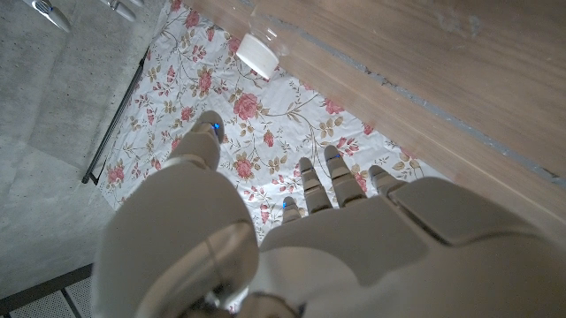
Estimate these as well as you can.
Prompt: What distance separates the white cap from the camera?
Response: 17.0 cm

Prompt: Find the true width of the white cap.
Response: 2.2 cm

